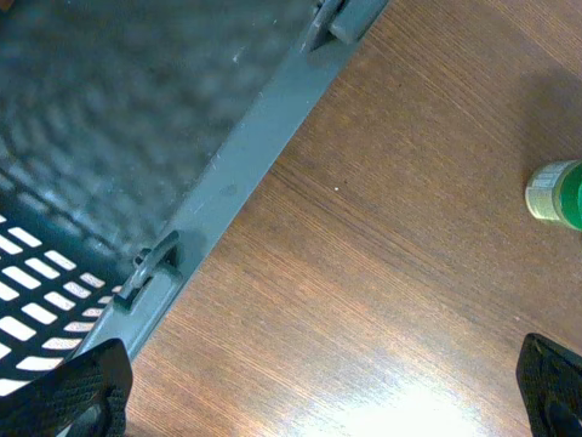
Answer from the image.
What's the camera depth reading for the spot at (329,414)? Tell me briefly. Answer: Approximately 427 millimetres.
Let me know the depth of the spot at (109,418). Tell me briefly. Answer: Approximately 91 millimetres.
How far away does the spot at (76,151) sit from the point where this was shot? Answer in a sentence. Answer: The spot at (76,151) sits about 377 millimetres away.
How much distance lies between the spot at (76,151) and the spot at (580,114), point to point? Answer in a sentence. Answer: It's about 505 millimetres.
How far is the spot at (551,69) from me, looking through this camera? Answer in a sentence. Answer: The depth is 386 millimetres.
Tell me the distance from the viewpoint to the spot at (580,114). Answer in a sentence. Answer: That's 390 millimetres.
So how far away from us is the spot at (192,153) in this picture? Tell me briefly. Answer: About 374 millimetres.
Depth of the spot at (375,187) from the viewer? Tell me briefly. Answer: 403 millimetres from the camera.
